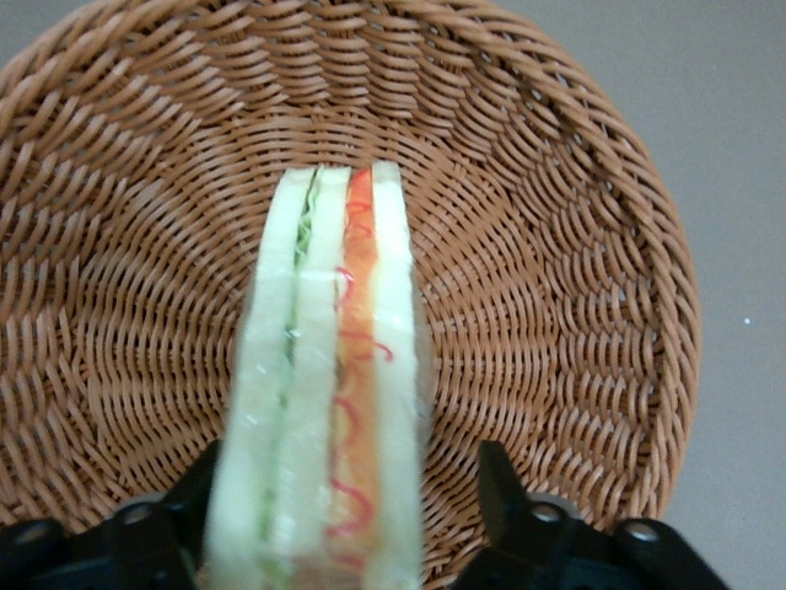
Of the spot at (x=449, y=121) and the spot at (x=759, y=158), the spot at (x=759, y=158) is lower.
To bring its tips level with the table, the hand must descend 6.8 cm.
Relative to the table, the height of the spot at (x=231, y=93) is 2.2 cm.
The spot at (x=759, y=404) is 0.0 cm above the table.
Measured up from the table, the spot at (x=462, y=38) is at 5.0 cm.
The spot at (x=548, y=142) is 4.1 cm above the table.
